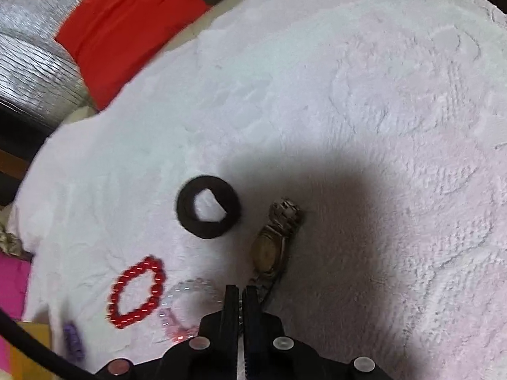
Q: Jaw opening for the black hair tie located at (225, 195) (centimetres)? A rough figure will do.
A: 4
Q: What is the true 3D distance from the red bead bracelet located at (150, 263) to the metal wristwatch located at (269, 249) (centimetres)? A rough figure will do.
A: 10
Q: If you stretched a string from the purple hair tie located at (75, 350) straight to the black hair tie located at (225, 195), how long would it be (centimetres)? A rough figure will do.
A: 26
